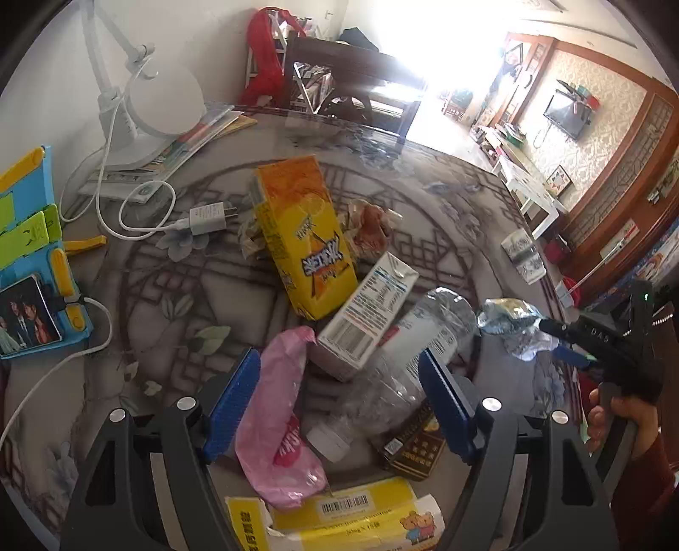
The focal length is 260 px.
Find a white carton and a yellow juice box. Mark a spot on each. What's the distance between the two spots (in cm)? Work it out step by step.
White carton: at (367, 309), depth ≈ 20.2 cm
Yellow juice box: at (308, 237), depth ≈ 20.6 cm
Difference across the image ≈ 7.3 cm
Depth difference = 20.6 − 20.2 = 0.4 cm
Straight-line distance = √(difference across the image² + depth difference²) = √(7.3² + 0.4²) = 7.3 cm
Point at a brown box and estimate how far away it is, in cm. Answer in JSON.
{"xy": [409, 445], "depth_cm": 18.6}
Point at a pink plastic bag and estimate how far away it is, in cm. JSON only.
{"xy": [280, 423], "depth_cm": 16.0}
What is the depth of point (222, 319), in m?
0.225
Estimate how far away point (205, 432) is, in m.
0.062
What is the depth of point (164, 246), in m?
0.251
